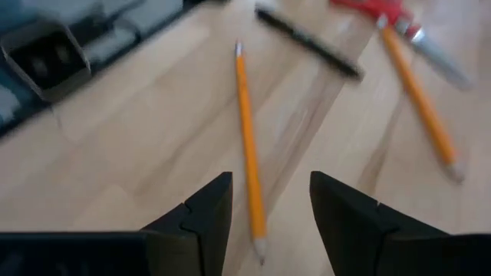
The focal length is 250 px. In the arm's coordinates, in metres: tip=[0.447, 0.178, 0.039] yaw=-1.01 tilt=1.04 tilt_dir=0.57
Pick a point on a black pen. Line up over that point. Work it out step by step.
Black pen: pixel (343, 64)
Spot straight below the gripper: (266, 216)
Error right in the picture ≈ 0.073 m
Error up in the picture ≈ 0.133 m
Picture right, in the arm's axes = (cos(yaw), sin(yaw)) = (cos(-1.01), sin(-1.01)) = (0.532, -0.847)
Picture up, in the arm's axes = (-sin(yaw), cos(yaw)) = (0.847, 0.532)
Move = error right · picture right + error up · picture up = 0.073 · (0.532, -0.847) + 0.133 · (0.847, 0.532) = (0.151, 0.009) m
Target = tip + move = (0.447, 0.178) + (0.151, 0.009) = (0.598, 0.187) m
Length of the move = √(0.151² + 0.009²) = 0.151 m
Lined up to begin with (within 0.02 m)? 0.151 ≥ 0.02, so no
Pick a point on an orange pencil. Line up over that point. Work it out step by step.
Orange pencil: pixel (440, 138)
Spot straight below the gripper: (266, 216)
Error right in the picture ≈ 0.124 m
Error up in the picture ≈ 0.056 m
Picture right, in the arm's axes = (cos(yaw), sin(yaw)) = (cos(-1.01), sin(-1.01)) = (0.532, -0.847)
Picture up, in the arm's axes = (-sin(yaw), cos(yaw)) = (0.847, 0.532)
Move = error right · picture right + error up · picture up = 0.124 · (0.532, -0.847) + 0.056 · (0.847, 0.532) = (0.113, -0.075) m
Target = tip + move = (0.447, 0.178) + (0.113, -0.075) = (0.560, 0.103) m
Length of the move = √(0.113² + (-0.075)²) = 0.136 m
Lined up to begin with (within 0.02 m)? 0.136 ≥ 0.02, so no
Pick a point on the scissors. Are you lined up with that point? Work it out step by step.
Scissors: pixel (400, 19)
Spot straight below the gripper: (266, 216)
Error right in the picture ≈ 0.149 m
Error up in the picture ≈ 0.210 m
Picture right, in the arm's axes = (cos(yaw), sin(yaw)) = (cos(-1.01), sin(-1.01)) = (0.532, -0.847)
Picture up, in the arm's axes = (-sin(yaw), cos(yaw)) = (0.847, 0.532)
Move = error right · picture right + error up · picture up = 0.149 · (0.532, -0.847) + 0.210 · (0.847, 0.532) = (0.257, -0.014) m
Target = tip + move = (0.447, 0.178) + (0.257, -0.014) = (0.704, 0.164) m
Length of the move = √(0.257² + (-0.014)²) = 0.257 m
Lined up (within 0.02 m)? 0.257 ≥ 0.02, so no
